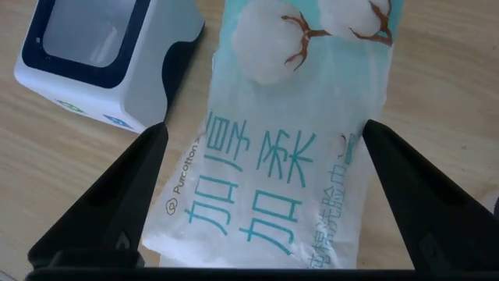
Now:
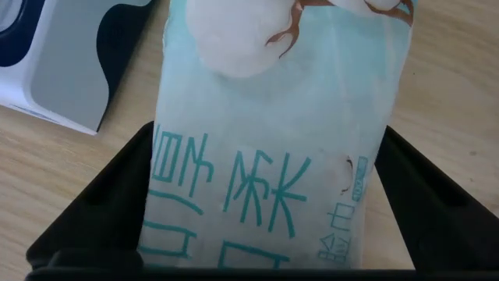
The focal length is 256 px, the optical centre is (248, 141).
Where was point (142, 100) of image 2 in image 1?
[190, 111]
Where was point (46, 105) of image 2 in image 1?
[130, 114]
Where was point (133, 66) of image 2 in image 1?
[184, 86]
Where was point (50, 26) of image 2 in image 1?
[136, 60]
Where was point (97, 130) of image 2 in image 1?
hidden
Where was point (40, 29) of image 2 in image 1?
[131, 63]
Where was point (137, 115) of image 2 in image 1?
[187, 122]
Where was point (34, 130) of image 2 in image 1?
[112, 136]
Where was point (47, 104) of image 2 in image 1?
[131, 114]
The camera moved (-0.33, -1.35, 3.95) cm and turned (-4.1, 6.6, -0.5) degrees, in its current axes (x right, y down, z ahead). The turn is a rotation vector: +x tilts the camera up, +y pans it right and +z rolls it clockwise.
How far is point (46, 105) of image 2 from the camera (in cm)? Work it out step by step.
Match in image 1: (130, 114)
Lens distortion: small
Without the rotation = (130, 114) rotated by (4.1, -6.6, 0.5) degrees = (91, 92)
Disparity in x = 91 - 46 = 45 px
Pixels from centre = 91 - 248 = -157 px
Depth = (focal length * move right - pixels from centre * move ahead) / disparity = (256 * (-0.33) - (-157) * 3.95) / 45 = (-84.48 - (-620.15)) / 45 = 535.67 / 45 = 11.9 cm
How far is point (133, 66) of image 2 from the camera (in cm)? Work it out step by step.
Match in image 1: (184, 86)
Lens distortion: small
Without the rotation = (184, 86) rotated by (4.1, -6.6, 0.5) degrees = (151, 63)
Disparity in x = 151 - 133 = 18 px
Pixels from centre = 151 - 248 = -97 px
Depth = (focal length * move right - pixels from centre * move ahead) / disparity = (256 * (-0.33) - (-97) * 3.95) / 18 = (-84.48 - (-383.15)) / 18 = 298.67 / 18 = 16.6 cm
